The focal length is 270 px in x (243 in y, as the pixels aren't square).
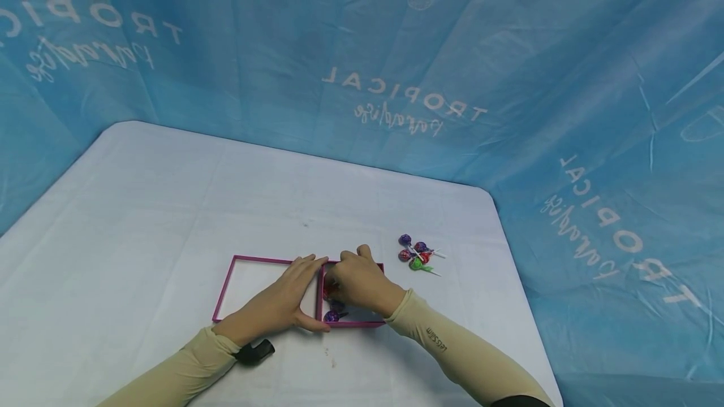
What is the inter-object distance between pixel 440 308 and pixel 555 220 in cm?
32.6

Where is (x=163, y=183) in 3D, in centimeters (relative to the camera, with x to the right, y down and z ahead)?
(-41.7, -4.6, 56.6)

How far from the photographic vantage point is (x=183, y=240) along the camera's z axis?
1.620 feet

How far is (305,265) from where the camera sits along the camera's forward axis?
45.8 centimetres

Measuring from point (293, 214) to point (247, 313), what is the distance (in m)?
0.259

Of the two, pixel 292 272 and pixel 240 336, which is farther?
pixel 292 272

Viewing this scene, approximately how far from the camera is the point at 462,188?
2.663 feet

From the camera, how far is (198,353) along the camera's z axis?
1.143ft

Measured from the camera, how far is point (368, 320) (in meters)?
0.478

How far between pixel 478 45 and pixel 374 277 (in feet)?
1.636

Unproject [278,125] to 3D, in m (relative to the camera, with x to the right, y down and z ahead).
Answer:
(-0.201, -0.209, 0.652)

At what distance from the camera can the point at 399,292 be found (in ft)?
1.330

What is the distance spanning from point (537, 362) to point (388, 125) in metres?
0.645

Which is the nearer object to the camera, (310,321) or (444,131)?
(310,321)

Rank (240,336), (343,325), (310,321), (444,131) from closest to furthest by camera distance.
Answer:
(240,336)
(310,321)
(343,325)
(444,131)

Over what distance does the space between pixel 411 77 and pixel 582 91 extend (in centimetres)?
34.0

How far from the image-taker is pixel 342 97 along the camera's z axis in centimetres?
58.8

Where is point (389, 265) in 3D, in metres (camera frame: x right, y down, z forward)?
(0.063, 0.151, 0.581)

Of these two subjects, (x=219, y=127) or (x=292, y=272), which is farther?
(x=219, y=127)

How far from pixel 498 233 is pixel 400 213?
27.7cm

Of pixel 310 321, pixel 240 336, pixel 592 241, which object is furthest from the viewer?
pixel 592 241

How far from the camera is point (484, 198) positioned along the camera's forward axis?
0.806 metres

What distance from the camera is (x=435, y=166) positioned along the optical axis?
767mm
